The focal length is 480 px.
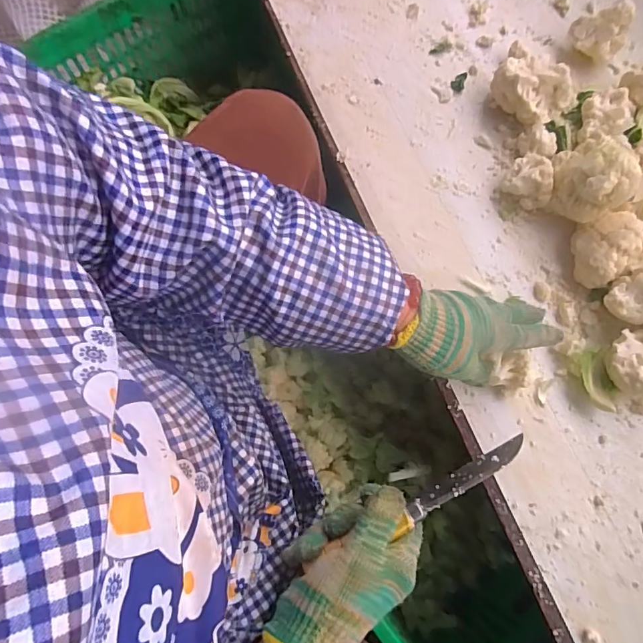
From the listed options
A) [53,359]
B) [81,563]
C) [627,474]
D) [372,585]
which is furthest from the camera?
[627,474]

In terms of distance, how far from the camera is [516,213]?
1.771ft

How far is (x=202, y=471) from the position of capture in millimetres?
266

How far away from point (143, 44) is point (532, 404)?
0.818 m

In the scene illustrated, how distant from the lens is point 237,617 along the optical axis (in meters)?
0.337

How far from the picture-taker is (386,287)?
1.126 ft

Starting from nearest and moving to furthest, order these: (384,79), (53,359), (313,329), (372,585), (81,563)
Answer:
(81,563)
(53,359)
(372,585)
(313,329)
(384,79)

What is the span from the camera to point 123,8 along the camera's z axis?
748 millimetres

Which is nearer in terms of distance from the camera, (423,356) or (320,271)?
(320,271)

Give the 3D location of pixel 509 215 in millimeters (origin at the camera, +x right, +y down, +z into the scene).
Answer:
(215, -121, 540)

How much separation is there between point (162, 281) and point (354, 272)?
0.418ft

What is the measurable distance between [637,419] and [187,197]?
1.538 ft

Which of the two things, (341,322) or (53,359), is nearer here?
(53,359)

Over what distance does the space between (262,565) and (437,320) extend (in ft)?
0.777

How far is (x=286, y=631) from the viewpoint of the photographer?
29.7 centimetres

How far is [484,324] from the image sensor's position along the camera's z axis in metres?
0.392

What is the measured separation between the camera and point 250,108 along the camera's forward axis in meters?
0.465

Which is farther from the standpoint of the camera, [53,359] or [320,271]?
[320,271]

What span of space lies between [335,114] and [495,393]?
1.253 feet

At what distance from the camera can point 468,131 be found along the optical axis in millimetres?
576

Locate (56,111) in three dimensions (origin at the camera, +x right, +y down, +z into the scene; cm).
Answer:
(-12.2, -9.7, 23.2)

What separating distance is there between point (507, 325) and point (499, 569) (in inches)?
16.61

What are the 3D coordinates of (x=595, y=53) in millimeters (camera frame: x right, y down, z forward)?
(336, -328, 583)
